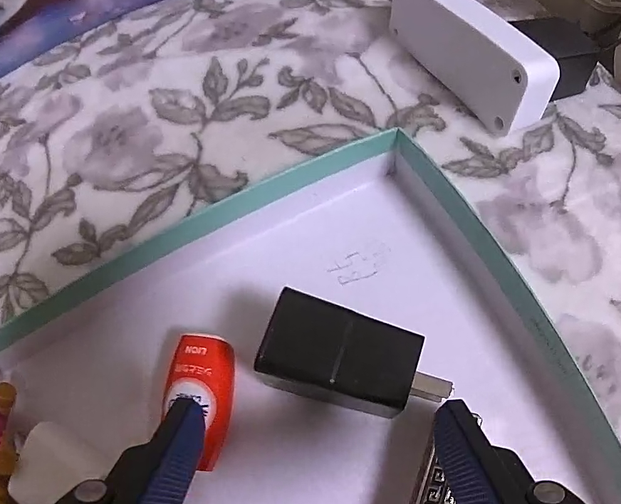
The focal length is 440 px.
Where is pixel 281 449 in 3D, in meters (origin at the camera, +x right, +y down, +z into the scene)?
(-0.012, 0.078, 0.160)

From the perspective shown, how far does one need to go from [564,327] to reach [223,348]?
14.9 centimetres

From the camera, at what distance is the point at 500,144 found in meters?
0.222

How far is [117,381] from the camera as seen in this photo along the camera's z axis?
17.9 cm

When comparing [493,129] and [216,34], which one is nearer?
[493,129]

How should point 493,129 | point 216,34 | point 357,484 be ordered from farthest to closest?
1. point 216,34
2. point 493,129
3. point 357,484

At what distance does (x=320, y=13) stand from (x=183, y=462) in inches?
11.89

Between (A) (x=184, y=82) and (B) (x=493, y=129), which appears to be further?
(A) (x=184, y=82)

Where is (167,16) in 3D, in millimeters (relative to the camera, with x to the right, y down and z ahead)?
(-120, -201, 317)

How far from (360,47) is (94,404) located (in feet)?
0.855

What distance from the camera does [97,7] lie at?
1.038 feet

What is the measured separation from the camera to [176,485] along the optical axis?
91 mm

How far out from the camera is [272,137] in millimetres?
238

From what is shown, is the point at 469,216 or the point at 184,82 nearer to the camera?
the point at 469,216

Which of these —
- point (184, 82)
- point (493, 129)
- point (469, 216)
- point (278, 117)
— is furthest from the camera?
point (184, 82)

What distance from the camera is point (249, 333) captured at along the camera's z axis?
0.184 metres

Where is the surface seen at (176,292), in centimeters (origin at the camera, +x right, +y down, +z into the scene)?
(-6.2, 1.8, 19.6)

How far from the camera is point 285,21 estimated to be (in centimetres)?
28.9

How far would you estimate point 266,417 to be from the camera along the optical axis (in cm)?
16.7

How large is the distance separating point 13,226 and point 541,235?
1.001 feet

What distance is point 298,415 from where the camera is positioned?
0.166 metres

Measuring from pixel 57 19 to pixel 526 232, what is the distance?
0.408 m

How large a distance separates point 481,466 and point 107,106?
29.9cm
